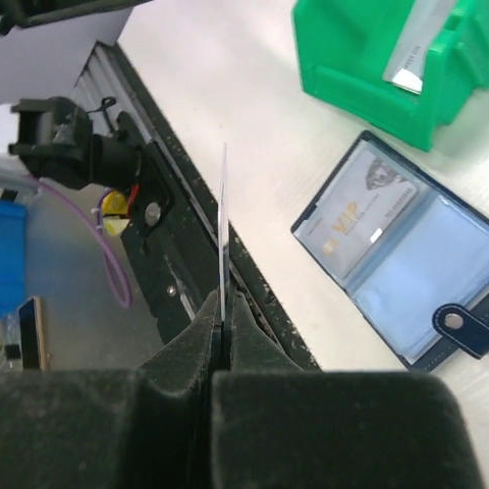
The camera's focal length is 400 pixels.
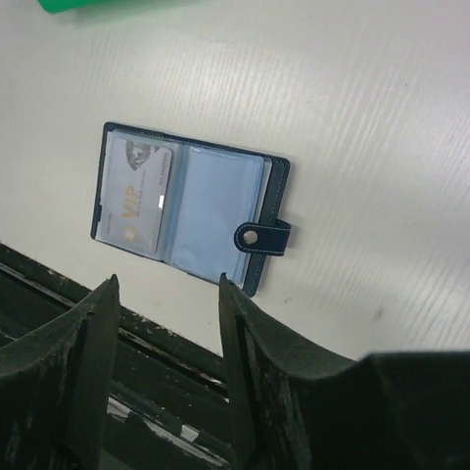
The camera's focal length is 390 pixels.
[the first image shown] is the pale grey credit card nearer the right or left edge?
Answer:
Right
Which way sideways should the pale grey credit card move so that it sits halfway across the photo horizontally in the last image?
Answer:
Right
